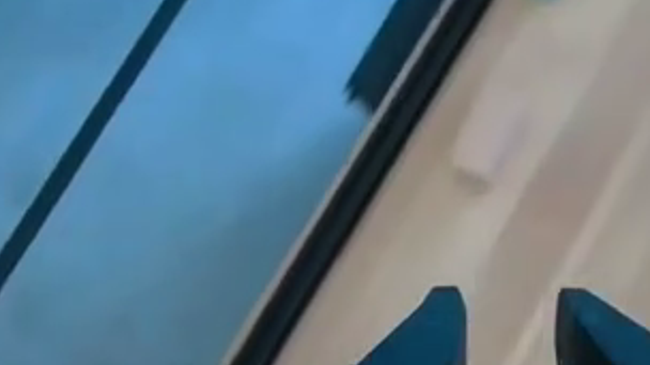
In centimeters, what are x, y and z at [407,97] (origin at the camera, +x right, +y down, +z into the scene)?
(6.2, -6.3, 51.1)

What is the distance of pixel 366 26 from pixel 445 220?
1042mm

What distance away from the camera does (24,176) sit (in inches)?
66.93

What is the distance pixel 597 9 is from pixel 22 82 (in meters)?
1.620

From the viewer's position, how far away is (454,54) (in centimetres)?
51.7

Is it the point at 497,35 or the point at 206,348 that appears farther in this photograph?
the point at 206,348

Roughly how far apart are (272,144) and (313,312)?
97.1 cm

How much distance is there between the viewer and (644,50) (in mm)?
457

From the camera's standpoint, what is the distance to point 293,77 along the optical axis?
1490 mm

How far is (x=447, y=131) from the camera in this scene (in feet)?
1.646

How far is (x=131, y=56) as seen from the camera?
1702mm

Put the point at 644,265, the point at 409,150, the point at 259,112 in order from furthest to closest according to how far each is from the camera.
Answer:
the point at 259,112 → the point at 409,150 → the point at 644,265

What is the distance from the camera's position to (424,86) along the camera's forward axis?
51.0cm

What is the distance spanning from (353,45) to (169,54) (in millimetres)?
451

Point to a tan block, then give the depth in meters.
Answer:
(492,137), 0.453 meters

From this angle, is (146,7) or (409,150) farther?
(146,7)

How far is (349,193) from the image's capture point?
0.503 metres

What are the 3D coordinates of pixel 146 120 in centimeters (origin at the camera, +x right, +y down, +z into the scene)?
(-38.2, -13.5, 161.6)
